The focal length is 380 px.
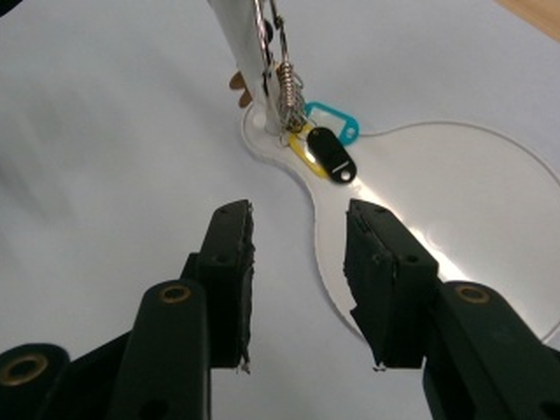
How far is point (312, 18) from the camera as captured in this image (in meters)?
0.328

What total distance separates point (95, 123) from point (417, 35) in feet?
0.946

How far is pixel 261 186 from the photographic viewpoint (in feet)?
0.986

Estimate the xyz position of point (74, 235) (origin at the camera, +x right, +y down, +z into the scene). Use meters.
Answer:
(-0.177, 0.022, 0.321)

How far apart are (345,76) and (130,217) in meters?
0.212

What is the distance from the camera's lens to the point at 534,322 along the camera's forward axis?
0.241 meters

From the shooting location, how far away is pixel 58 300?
309mm

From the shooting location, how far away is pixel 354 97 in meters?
0.304

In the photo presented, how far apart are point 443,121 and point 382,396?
19.8cm

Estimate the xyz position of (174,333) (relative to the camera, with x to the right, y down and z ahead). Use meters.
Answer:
(-0.017, 0.019, 0.059)

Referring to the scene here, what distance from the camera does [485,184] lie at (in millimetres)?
267

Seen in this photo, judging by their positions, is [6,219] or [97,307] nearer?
[97,307]

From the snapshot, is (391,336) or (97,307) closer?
(391,336)

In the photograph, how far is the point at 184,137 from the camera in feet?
1.060

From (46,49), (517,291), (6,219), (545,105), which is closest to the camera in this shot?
(517,291)

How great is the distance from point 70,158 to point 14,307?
0.137m

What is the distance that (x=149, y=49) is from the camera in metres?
0.351

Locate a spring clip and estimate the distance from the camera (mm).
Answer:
(287, 83), 245 mm
